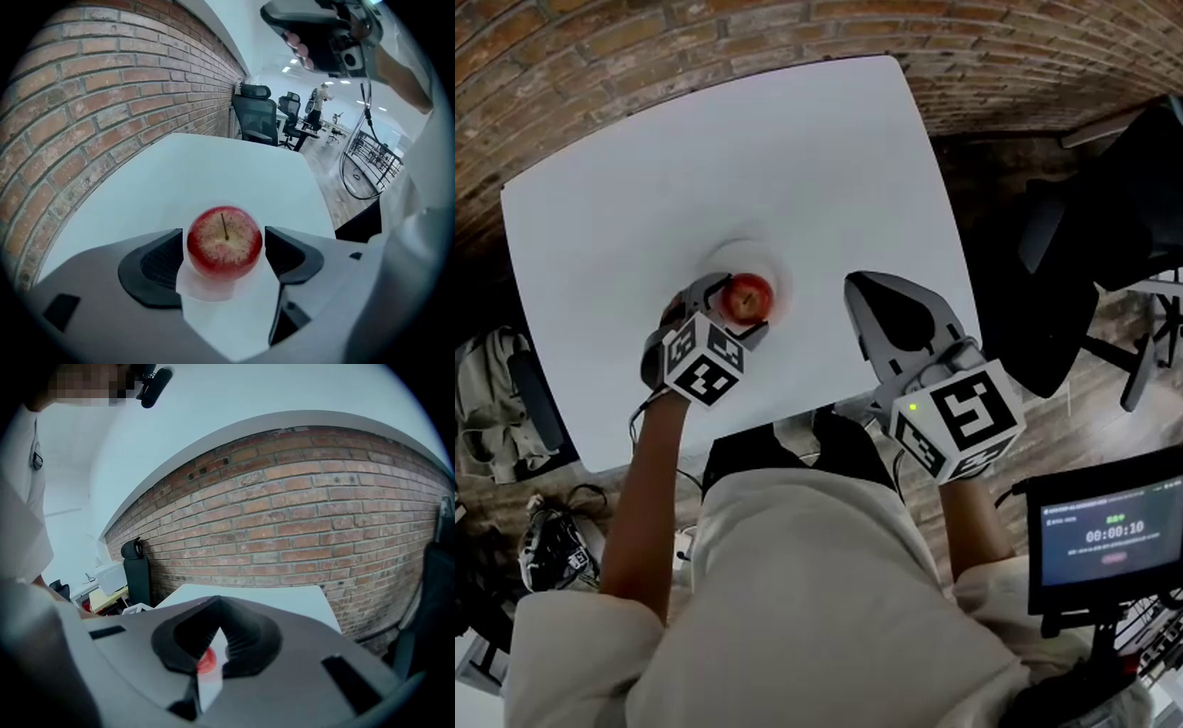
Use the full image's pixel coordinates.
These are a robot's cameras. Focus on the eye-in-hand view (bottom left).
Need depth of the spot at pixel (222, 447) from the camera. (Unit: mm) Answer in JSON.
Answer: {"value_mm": 382}
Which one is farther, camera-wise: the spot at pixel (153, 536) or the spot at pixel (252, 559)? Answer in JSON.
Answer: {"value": "spot at pixel (153, 536)"}
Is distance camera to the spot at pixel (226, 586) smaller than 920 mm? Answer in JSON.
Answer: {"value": true}
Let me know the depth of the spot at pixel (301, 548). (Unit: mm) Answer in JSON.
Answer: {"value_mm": 392}
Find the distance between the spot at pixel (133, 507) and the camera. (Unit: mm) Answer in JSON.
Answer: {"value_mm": 717}
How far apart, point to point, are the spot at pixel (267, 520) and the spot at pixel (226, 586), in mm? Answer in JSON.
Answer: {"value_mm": 402}
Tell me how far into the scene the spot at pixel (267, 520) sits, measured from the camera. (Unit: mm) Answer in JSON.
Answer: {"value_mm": 415}
